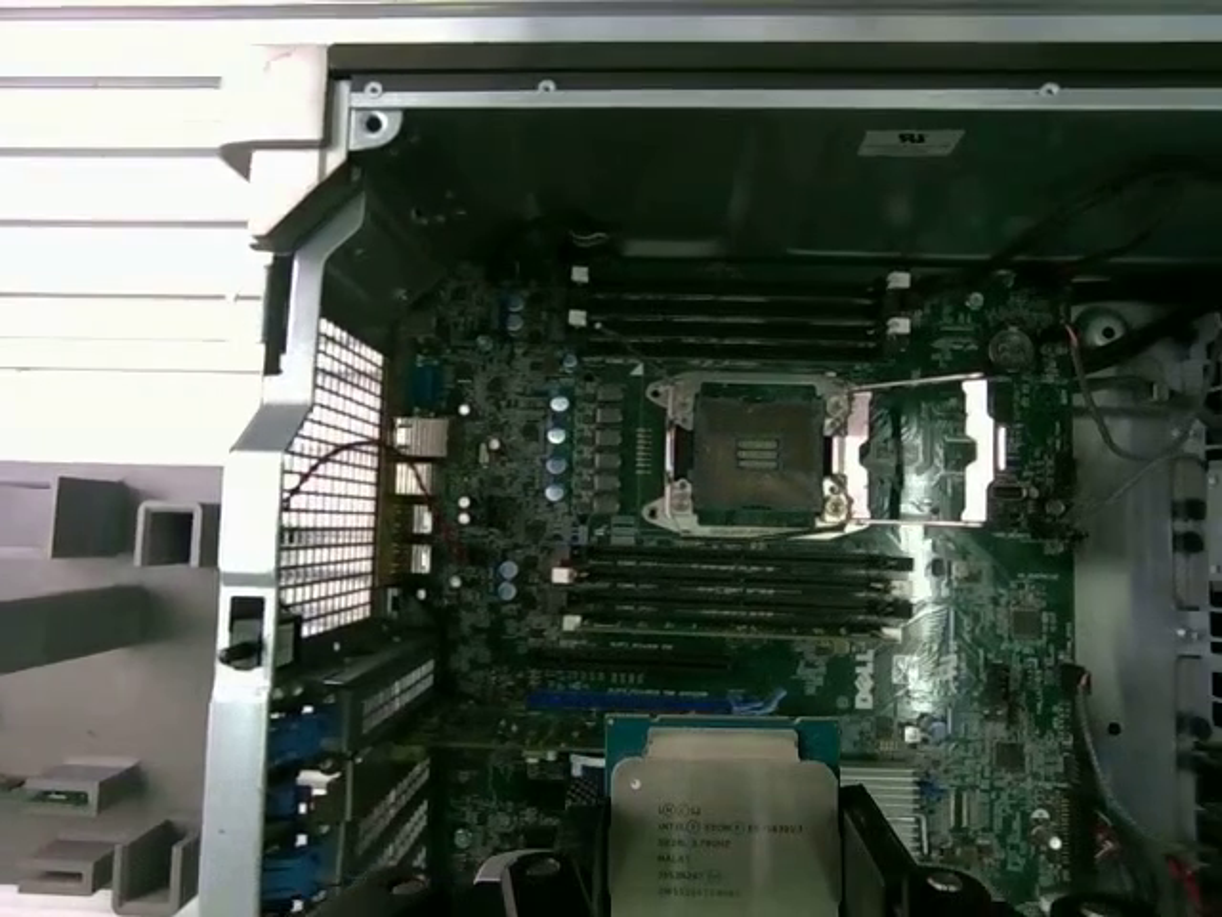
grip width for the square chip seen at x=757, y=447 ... 58 mm
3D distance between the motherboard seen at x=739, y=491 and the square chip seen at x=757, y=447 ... 22 mm
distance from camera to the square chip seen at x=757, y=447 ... 345 mm
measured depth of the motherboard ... 344 mm
